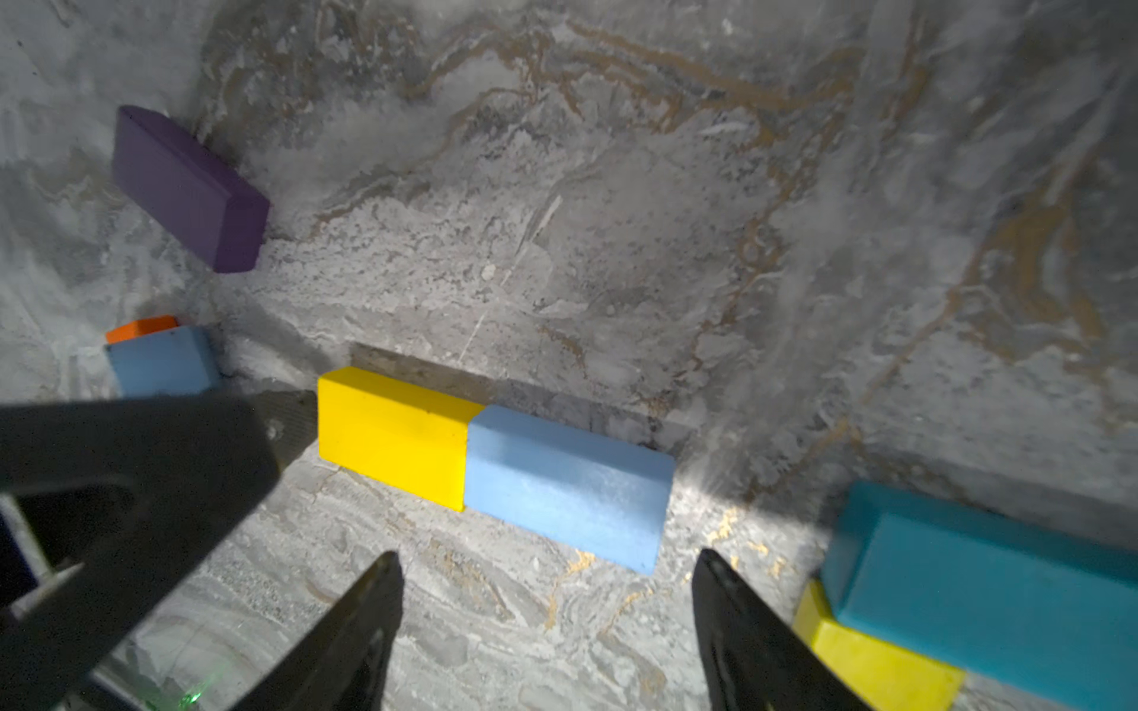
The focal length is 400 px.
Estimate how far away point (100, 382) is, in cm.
20.3
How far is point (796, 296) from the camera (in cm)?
9.9
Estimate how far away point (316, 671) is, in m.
0.062
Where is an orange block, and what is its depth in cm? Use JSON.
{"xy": [156, 324], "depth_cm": 17.1}
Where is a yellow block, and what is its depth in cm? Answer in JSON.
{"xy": [393, 428], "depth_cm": 12.7}
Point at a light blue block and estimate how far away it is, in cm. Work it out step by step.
Pixel: (582, 487)
Edges: (466, 460), (664, 516)
Size in pixels = √((664 - 466)² + (516 - 460)²) = 206 px
Actual size ≈ 5.8 cm
Depth = focal length × actual size / size in pixels = 400 × 5.8 / 206 = 11.3 cm
